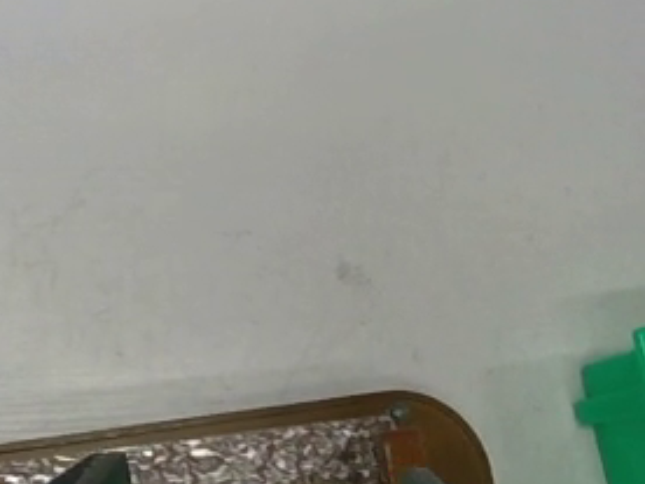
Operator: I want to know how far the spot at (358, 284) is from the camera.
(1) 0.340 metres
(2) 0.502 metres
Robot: (2)
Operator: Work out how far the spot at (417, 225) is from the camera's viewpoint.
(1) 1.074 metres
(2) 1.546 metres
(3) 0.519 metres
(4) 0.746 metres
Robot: (3)
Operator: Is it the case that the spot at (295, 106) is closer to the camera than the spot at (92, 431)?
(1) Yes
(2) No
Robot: (2)
